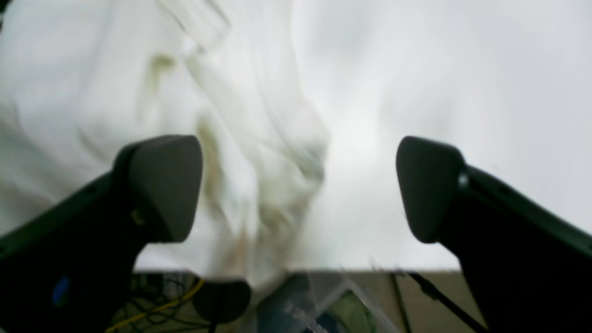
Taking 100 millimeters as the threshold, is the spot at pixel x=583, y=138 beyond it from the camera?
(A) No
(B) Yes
(B)

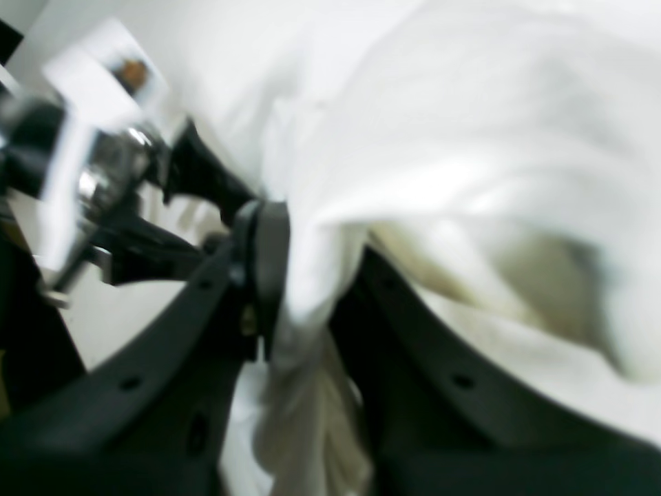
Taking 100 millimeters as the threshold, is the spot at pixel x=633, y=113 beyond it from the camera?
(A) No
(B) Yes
(B)

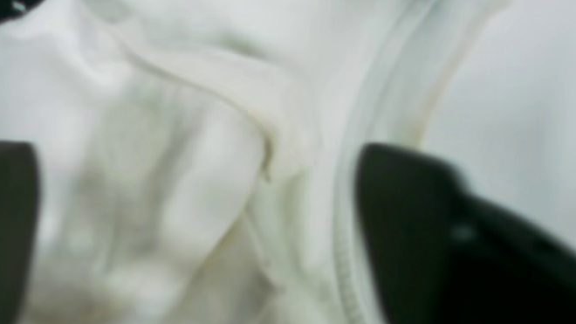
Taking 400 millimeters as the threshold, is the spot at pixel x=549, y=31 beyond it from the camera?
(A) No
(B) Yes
(A)

